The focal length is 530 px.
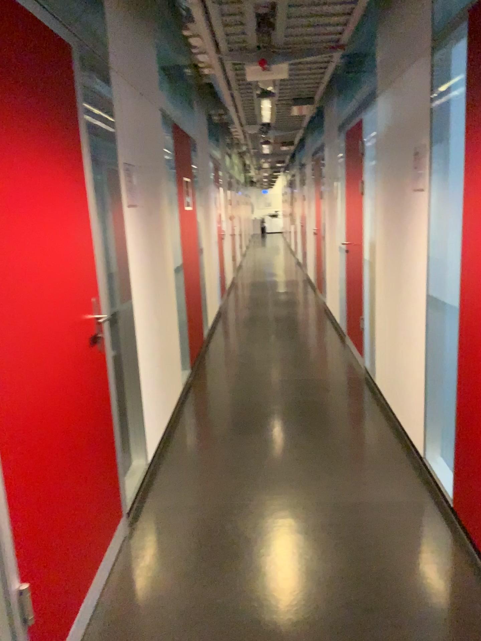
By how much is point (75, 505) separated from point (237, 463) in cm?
131

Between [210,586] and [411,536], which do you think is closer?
[210,586]

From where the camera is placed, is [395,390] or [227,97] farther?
[227,97]

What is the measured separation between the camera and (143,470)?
2930 mm

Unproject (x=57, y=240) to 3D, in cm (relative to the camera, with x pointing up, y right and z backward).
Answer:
(25, -63, -185)

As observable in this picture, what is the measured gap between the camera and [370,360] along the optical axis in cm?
378

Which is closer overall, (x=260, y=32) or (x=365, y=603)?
(x=365, y=603)

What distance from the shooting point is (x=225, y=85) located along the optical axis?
373cm

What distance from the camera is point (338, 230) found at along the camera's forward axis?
498 cm

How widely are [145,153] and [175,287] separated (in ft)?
3.98

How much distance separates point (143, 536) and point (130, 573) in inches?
9.8

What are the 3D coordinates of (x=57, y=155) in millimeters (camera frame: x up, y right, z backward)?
(560, -643, -1882)

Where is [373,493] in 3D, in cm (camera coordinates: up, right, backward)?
(-90, 67, -267)

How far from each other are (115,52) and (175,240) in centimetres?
181

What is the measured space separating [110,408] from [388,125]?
2.19 meters

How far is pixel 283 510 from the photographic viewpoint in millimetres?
2561

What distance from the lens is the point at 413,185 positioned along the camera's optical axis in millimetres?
2764

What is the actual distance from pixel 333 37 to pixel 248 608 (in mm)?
2782

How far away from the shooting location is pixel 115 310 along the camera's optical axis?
106 inches

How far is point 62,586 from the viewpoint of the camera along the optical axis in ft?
5.81

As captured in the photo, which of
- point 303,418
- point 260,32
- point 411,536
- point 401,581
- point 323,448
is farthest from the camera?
point 303,418

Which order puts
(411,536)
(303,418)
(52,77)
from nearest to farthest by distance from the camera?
1. (52,77)
2. (411,536)
3. (303,418)

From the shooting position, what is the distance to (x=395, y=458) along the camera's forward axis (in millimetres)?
3031
